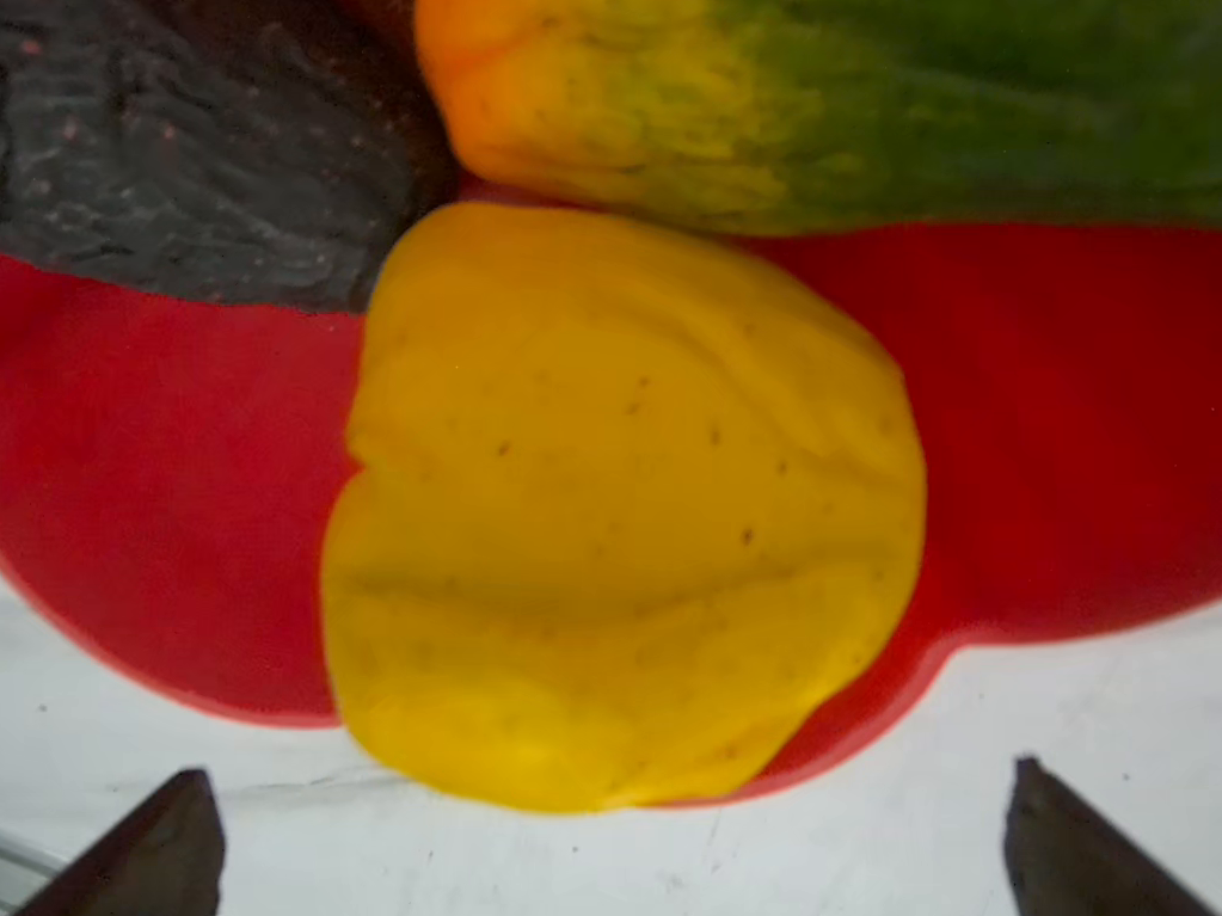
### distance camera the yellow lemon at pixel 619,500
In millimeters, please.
77 mm

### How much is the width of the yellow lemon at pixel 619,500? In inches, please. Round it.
2 in

